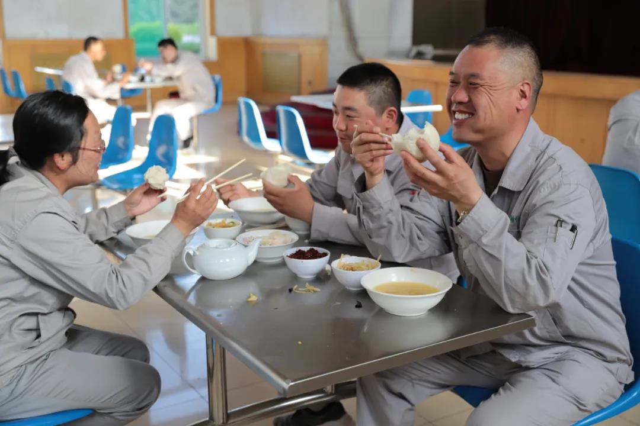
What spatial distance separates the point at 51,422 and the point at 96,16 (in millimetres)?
10565

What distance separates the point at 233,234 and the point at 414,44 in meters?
9.67

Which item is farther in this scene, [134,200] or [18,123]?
[134,200]

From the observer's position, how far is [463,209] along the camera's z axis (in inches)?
63.3

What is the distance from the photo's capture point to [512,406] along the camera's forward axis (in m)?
1.68

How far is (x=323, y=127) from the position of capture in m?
8.96

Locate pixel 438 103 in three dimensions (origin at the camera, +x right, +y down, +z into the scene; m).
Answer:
(1.34, -1.25, 8.07)

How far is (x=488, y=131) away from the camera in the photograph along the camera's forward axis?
183 cm

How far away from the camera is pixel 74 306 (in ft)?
11.9

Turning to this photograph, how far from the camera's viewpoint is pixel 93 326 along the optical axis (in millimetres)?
3379

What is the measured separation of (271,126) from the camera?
927 centimetres

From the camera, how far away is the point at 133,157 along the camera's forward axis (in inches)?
307

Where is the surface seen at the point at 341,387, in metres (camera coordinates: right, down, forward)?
(0.08, 0.63, 2.55)

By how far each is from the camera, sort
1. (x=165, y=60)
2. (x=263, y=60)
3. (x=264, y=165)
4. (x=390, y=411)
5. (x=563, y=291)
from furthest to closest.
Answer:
(x=263, y=60), (x=165, y=60), (x=264, y=165), (x=390, y=411), (x=563, y=291)

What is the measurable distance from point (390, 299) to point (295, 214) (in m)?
0.76

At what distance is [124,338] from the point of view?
2236 mm

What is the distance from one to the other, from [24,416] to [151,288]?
0.44 metres

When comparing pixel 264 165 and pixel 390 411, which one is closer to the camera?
pixel 390 411

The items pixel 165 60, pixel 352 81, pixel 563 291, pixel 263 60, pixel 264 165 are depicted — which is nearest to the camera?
pixel 563 291

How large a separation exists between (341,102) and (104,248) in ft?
3.11

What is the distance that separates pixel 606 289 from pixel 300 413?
118 centimetres

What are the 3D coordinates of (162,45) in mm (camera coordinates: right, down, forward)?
(-1889, -2010, 8523)

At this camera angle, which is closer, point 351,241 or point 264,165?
point 351,241
